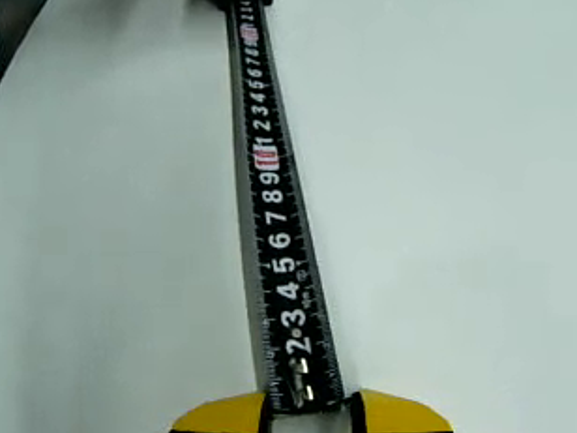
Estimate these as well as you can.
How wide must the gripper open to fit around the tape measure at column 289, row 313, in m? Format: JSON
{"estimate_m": 0.025}
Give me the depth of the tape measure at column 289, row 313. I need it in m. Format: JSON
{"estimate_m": 0.129}
